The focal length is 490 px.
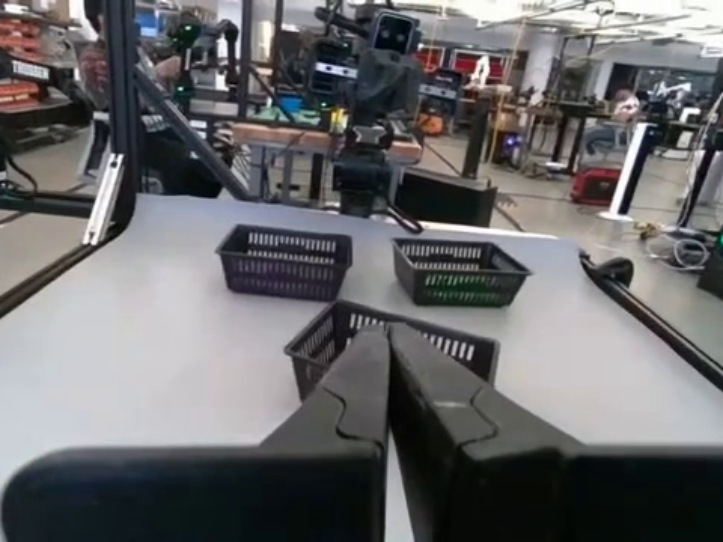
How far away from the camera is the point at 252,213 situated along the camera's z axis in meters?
0.806

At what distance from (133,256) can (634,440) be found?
0.570 metres

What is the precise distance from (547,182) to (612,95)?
902 millimetres

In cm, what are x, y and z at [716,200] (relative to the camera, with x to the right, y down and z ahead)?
(264.2, -52.3, 377.7)

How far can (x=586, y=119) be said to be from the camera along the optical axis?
4.076 metres

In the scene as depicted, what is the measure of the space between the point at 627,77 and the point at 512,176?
3.828ft

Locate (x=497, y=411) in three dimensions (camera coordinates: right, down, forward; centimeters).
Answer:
(1.9, 1.9, 6.8)

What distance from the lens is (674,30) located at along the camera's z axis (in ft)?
12.032

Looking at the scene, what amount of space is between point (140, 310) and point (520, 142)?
412.1 cm

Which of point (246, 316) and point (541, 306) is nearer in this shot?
point (246, 316)

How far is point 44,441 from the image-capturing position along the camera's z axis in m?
0.319

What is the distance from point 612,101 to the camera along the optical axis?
3.963 metres

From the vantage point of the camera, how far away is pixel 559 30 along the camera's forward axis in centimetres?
386.4

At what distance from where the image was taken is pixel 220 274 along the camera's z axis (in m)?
0.592

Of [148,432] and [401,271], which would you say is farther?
[401,271]

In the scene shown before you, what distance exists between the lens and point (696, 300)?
2.938m

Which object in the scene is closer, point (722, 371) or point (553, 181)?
point (722, 371)
